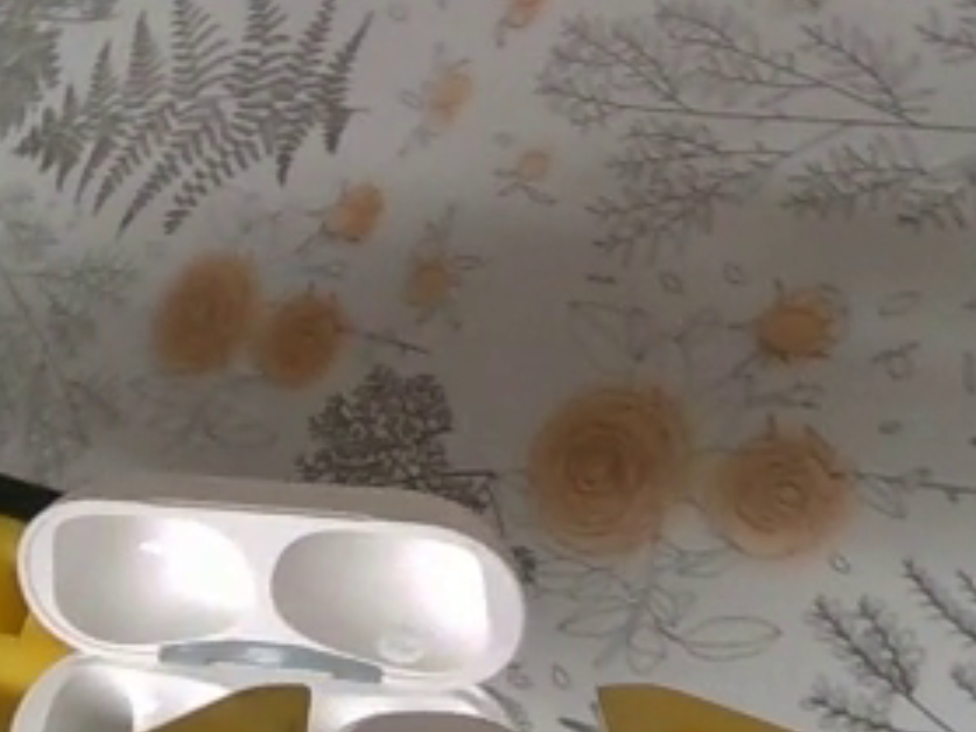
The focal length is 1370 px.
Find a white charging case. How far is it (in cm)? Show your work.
Location: (194, 593)
Edge pixels: (50, 633), (520, 583)
Apparent span = sqrt((520 - 50)^2 + (633 - 583)^2) = 473 px
True span ≈ 5.7 cm
Depth = focal length * true span / apparent span = 1370 * 5.7 / 473 = 16.5 cm
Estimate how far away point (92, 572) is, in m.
0.161
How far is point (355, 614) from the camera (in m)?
0.157
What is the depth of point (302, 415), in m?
0.370
